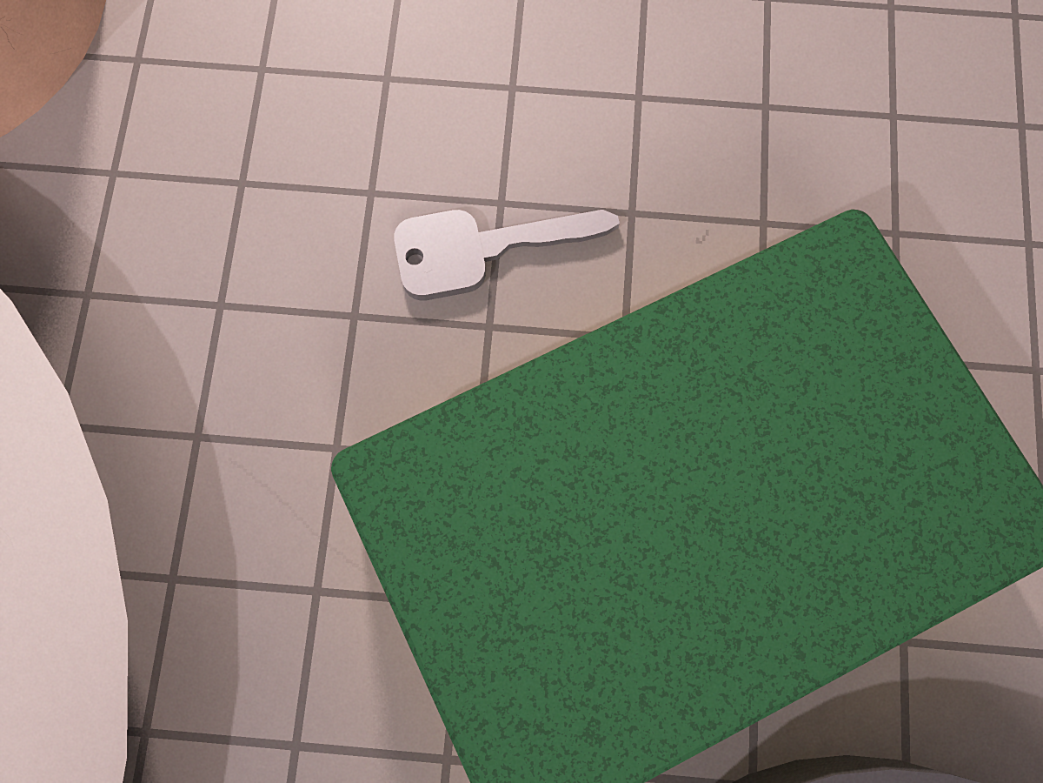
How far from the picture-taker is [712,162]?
0.724ft

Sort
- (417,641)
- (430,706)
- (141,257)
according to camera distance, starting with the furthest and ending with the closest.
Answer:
(141,257)
(430,706)
(417,641)

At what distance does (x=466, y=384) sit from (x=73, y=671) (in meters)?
0.092

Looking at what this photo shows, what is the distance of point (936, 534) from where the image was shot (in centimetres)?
16.9

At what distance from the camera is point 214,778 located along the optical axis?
0.186m

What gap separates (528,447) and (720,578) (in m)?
0.041

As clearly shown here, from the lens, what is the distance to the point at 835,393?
176 mm

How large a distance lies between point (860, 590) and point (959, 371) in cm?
4.5

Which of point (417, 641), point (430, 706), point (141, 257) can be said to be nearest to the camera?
point (417, 641)

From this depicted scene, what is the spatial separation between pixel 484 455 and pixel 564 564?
24 millimetres

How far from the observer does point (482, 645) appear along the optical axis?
0.540 ft

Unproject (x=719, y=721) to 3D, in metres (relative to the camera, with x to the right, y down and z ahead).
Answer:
(0.033, 0.055, 0.161)

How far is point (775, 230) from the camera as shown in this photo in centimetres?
21.6

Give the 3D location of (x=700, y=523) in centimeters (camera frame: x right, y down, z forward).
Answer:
(3.2, 2.3, 17.0)

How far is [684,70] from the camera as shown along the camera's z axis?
227mm

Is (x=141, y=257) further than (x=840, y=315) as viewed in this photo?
Yes

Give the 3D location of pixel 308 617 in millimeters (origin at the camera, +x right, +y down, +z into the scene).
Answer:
(-43, 45, 194)

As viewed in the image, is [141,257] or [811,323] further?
[141,257]

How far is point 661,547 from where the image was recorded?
0.169 metres

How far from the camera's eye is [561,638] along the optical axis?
16.5 cm

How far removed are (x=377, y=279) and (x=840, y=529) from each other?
0.360 ft

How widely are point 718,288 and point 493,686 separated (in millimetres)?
83
